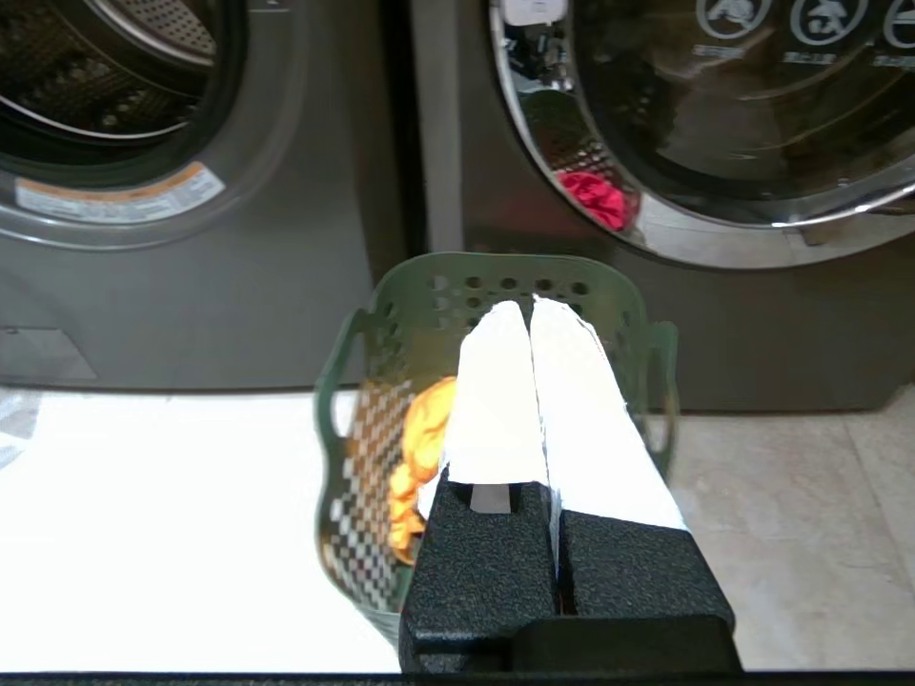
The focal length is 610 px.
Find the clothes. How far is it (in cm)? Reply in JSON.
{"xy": [422, 428], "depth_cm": 72.0}
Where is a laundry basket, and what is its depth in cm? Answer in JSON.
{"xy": [409, 314], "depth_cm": 68.5}
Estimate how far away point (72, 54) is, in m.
0.950
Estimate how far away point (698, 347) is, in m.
0.781
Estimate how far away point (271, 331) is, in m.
0.820
